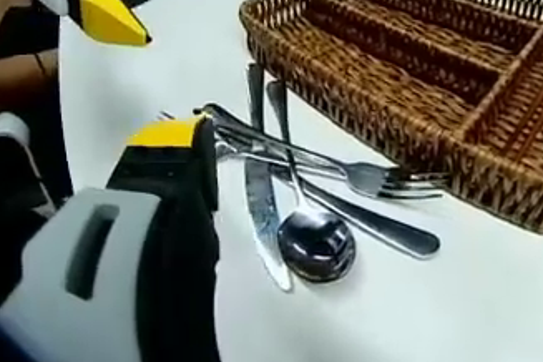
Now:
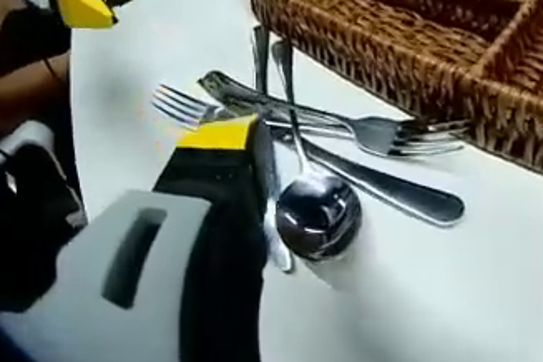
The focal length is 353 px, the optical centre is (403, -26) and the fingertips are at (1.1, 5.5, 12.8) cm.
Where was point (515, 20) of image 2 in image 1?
[493, 91]
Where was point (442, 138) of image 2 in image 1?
[424, 186]
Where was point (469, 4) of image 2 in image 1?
[452, 67]
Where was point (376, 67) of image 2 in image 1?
[368, 119]
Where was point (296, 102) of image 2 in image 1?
[292, 142]
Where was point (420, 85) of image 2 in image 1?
[408, 140]
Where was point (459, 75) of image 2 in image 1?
[444, 138]
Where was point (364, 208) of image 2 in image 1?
[356, 241]
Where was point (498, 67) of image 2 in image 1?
[476, 130]
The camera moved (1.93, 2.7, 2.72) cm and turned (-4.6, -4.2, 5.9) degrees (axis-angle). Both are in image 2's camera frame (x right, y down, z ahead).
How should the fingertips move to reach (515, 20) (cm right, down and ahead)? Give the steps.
Same point in image 1: (493, 91)
Lens distortion: too large to triangulate
Estimated depth ~ 20.0 cm
Right of the camera ~ 6.6 cm
Down from the camera ~ 2.7 cm
Offset = (right, down, depth) - fingertips = (6.6, 2.7, 20.0) - (1.1, 5.5, 12.8) = (5.5, -2.8, 7.2) cm
Is that point where the fingertips would close? no
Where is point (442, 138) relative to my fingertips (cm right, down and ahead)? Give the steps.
Same point in image 1: (424, 186)
Lens distortion: too large to triangulate
Estimated depth ~ 18.4 cm
Right of the camera ~ 2.2 cm
Down from the camera ~ 9.3 cm
Offset = (right, down, depth) - fingertips = (2.2, 9.3, 18.4) - (1.1, 5.5, 12.8) = (1.1, 3.8, 5.6) cm
Is that point where the fingertips would close? no
